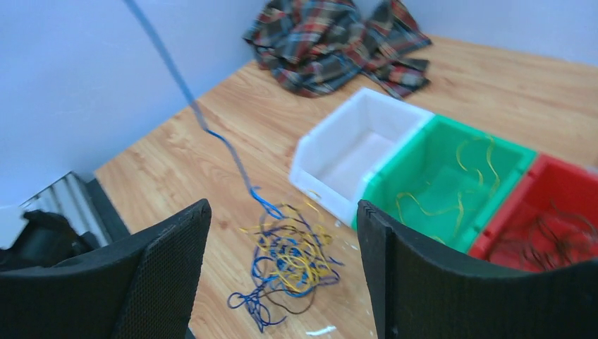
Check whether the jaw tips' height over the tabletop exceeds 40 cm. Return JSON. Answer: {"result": false}
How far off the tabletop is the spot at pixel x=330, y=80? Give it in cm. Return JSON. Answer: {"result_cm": 2}
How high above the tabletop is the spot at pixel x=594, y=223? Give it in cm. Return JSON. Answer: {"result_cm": 3}
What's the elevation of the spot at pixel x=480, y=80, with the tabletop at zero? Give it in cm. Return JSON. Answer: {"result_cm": 0}
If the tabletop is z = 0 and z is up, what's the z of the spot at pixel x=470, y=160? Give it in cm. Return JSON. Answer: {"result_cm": 5}
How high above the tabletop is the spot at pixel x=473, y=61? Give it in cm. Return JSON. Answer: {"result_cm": 0}
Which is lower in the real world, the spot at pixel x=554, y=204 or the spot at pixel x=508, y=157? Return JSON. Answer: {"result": "spot at pixel x=554, y=204"}
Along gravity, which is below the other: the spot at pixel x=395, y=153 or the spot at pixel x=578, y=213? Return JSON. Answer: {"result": "spot at pixel x=578, y=213"}
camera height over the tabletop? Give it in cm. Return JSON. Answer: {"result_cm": 37}
